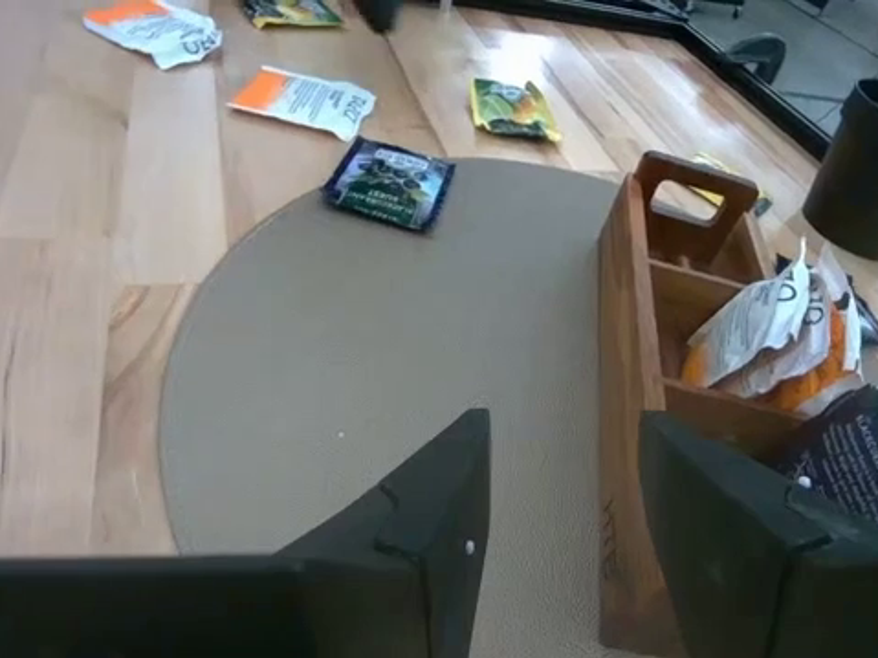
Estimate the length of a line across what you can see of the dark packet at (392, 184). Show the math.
Actual size: about 6.4 cm
Opposite edges: (337, 167), (442, 201)
Size in the image = sqrt((442 - 337)^2 + (201 - 167)^2) = 110 px
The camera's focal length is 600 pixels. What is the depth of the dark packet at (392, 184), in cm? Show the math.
Depth = focal length * actual size / size in the image = 600 * 6.4 / 110 = 34.9 cm
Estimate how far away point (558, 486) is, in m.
0.24
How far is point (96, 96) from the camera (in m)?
0.34
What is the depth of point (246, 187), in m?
0.32
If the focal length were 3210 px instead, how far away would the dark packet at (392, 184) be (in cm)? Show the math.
Depth = focal length * actual size / size in the image = 3210 * 6.4 / 110 = 186.8 cm
